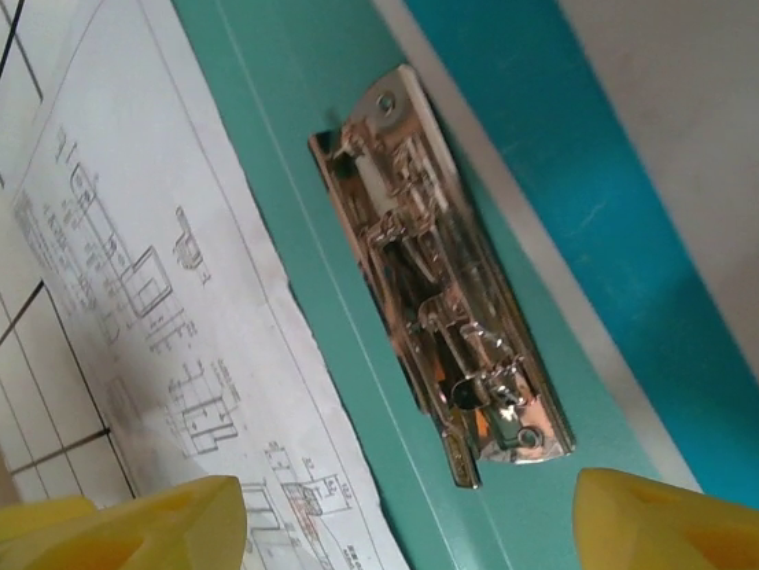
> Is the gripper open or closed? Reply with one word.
Open
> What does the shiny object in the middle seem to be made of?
It seems to be made of polished, silvery metal.
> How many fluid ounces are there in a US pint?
16 fluid ounces
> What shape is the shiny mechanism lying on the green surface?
It is long and narrow, with rounded ends that each have a hole.
